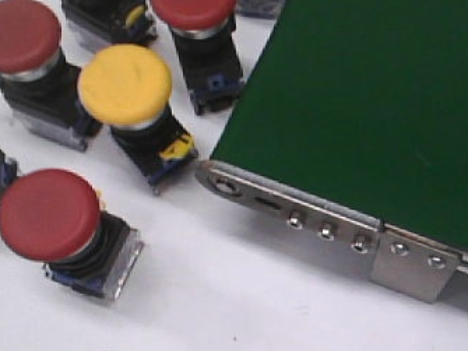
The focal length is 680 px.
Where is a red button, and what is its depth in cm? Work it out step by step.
Pixel: (49, 210)
Opposite edges: (48, 169), (48, 260)
Apparent size = 260 - 169 = 91 px
Real size ~ 3.6 cm
Depth = focal length * real size / apparent size = 680 * 3.6 / 91 = 26.9 cm
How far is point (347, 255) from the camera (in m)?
0.342
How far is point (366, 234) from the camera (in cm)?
27.6
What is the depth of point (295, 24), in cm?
30.4
